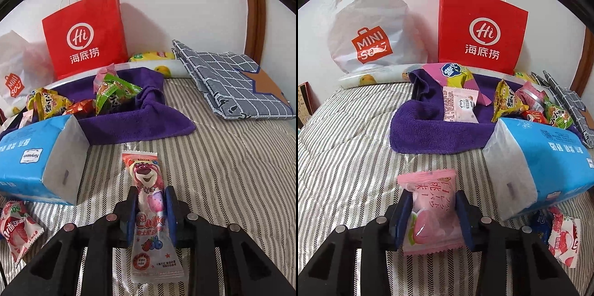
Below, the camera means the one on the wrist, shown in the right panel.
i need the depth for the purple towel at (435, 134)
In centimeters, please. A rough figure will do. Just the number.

14

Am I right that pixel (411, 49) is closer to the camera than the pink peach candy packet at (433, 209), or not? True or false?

false

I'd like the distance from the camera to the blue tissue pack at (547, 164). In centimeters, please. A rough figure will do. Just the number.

9

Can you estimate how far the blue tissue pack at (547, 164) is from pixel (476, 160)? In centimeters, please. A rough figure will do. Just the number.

8

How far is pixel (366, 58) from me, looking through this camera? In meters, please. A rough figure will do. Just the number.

0.25

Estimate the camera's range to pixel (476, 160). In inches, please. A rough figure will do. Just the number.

6

